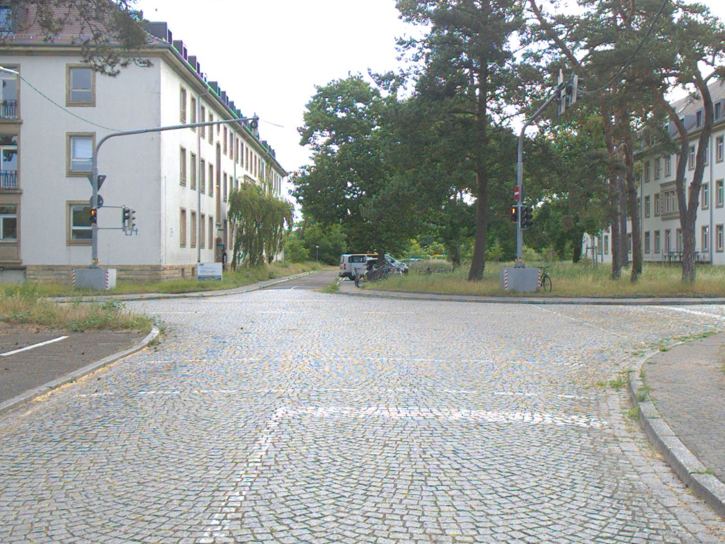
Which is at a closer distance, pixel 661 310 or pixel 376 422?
pixel 376 422

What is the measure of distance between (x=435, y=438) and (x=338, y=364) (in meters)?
4.97

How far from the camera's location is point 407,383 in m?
10.1

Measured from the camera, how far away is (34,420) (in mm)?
8285

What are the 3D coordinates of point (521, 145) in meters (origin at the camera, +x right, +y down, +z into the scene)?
(6.95, -5.27, 36.12)

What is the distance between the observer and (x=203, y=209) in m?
56.1

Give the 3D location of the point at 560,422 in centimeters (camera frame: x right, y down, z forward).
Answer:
(191, 138, 800)

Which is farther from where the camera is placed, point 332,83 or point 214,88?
point 214,88

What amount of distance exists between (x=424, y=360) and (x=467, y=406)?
3913 mm

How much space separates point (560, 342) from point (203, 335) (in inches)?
274

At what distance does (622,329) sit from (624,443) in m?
11.9

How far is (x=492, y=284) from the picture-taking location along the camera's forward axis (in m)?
40.0

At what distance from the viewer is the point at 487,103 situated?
135 feet

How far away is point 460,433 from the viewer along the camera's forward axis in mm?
7321

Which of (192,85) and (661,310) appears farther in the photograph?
(192,85)

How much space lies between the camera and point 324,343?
14.7 meters

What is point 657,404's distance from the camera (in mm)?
8385

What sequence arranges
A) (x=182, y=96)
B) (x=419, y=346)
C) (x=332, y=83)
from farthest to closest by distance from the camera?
(x=332, y=83)
(x=182, y=96)
(x=419, y=346)

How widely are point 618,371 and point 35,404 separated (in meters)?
7.61

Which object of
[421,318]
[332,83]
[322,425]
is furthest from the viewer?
[332,83]

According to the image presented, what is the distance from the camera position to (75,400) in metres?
9.41

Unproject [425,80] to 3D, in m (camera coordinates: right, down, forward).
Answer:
(2.89, -8.31, 37.82)

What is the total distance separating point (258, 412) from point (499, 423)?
7.68ft
